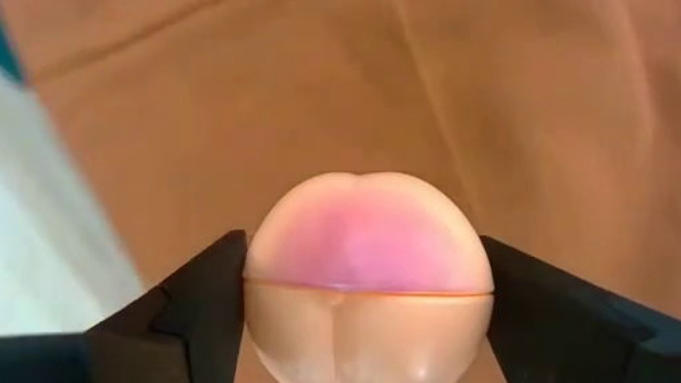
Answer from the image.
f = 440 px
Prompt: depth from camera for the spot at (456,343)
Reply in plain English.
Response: In this image, the depth of the spot at (456,343) is roughly 8.3 centimeters.

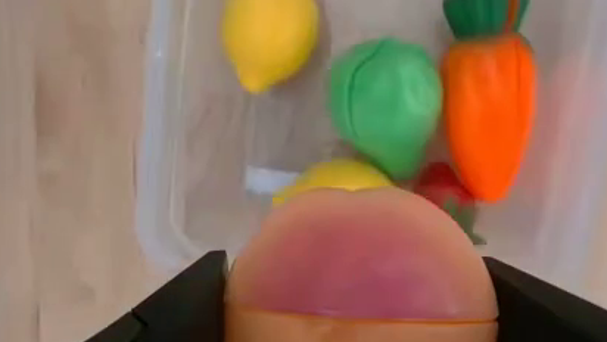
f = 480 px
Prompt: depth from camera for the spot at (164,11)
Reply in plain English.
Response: In this image, the depth of the spot at (164,11) is roughly 25.7 centimeters.

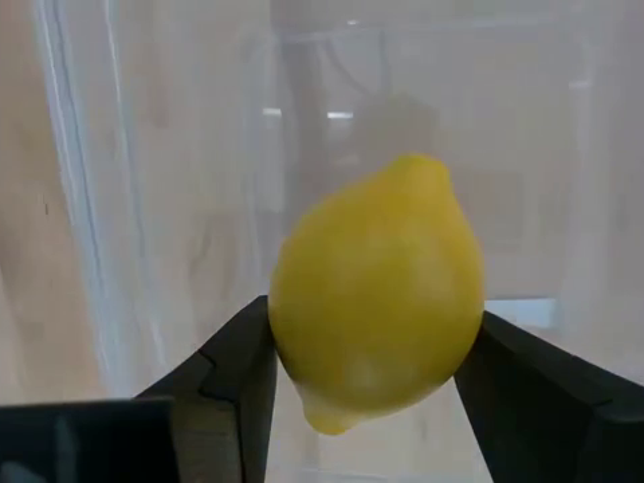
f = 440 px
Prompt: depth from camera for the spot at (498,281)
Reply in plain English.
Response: In this image, the depth of the spot at (498,281) is roughly 16.5 centimeters.

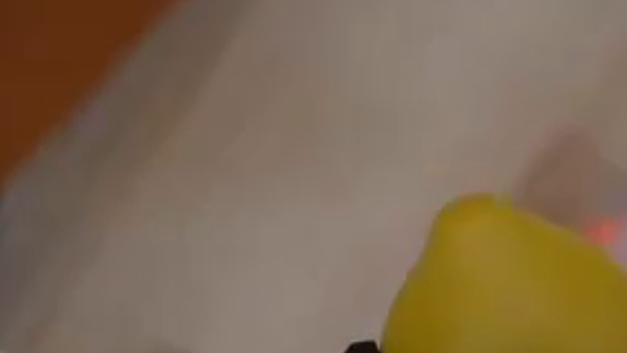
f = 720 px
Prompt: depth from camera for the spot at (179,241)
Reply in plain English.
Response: In this image, the depth of the spot at (179,241) is roughly 24.3 centimeters.

